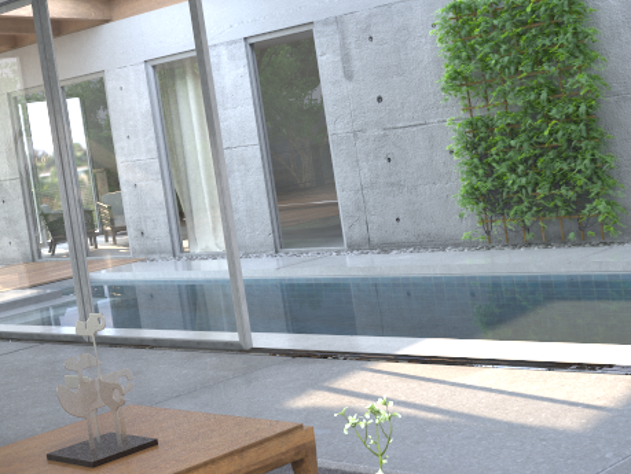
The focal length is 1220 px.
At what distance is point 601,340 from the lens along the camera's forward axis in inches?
287

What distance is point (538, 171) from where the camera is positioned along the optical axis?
36.3ft

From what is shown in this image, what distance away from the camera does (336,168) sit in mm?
13016

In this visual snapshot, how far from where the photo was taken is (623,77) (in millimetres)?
10531

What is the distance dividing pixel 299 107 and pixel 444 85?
2.30 m

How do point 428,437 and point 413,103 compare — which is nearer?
point 428,437

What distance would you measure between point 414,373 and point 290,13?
7087 mm

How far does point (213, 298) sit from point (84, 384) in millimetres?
3848

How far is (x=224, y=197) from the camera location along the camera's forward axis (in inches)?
318

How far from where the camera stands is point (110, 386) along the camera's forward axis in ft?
14.7

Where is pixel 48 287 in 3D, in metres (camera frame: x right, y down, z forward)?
(-2.15, 0.41, 9.75)

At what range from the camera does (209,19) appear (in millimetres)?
13995

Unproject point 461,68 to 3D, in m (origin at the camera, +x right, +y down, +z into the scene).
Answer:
(1.35, -1.57, 11.33)

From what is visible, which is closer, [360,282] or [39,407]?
[39,407]

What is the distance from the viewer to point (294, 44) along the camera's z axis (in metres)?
13.2

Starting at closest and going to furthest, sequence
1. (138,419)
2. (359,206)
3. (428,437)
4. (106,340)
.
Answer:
(138,419), (428,437), (106,340), (359,206)

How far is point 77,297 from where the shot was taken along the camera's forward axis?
947 cm

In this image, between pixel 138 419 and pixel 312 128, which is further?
pixel 312 128

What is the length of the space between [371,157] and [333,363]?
5.54 meters

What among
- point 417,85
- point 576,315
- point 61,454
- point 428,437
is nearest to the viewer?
point 61,454

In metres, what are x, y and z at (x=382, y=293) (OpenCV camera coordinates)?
(0.56, 0.47, 10.29)

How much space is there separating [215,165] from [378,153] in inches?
184

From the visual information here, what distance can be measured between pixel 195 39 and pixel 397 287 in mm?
3373
